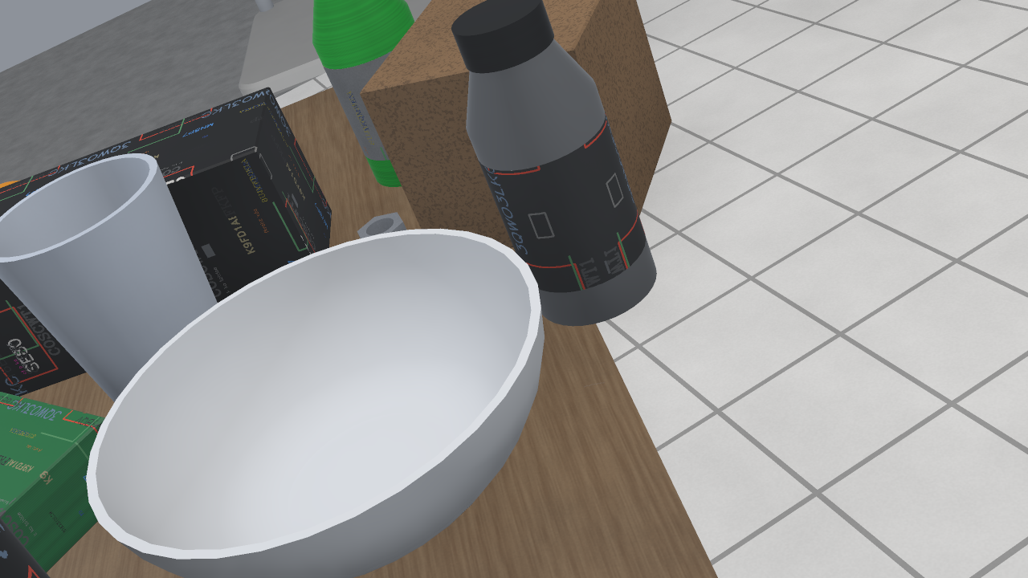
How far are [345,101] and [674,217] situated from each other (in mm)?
172

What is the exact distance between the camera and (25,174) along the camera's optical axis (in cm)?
332.8

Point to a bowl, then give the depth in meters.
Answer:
[325,411], 0.394 meters

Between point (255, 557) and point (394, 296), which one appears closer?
point (255, 557)

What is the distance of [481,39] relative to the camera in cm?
34.5

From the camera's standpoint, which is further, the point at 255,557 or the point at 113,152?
the point at 113,152

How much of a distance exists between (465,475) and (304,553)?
0.04 meters

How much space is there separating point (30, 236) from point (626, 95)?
0.23m

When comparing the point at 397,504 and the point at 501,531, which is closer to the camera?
the point at 397,504

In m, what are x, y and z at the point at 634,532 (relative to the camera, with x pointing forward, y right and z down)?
(0.309, 0.033, 0.067)

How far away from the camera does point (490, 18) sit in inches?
13.87

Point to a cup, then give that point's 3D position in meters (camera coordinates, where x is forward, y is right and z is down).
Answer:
[106, 266], at (0.386, -0.139, -0.008)

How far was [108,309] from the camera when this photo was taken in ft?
1.29

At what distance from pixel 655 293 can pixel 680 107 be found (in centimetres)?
13.9

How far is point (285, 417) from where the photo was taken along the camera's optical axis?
392 mm

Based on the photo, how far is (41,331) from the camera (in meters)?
0.48

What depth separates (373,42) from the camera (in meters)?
0.50

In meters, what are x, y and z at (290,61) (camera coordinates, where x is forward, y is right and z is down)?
(1.821, -0.359, -0.366)

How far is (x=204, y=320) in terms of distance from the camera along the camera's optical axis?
38.8 centimetres
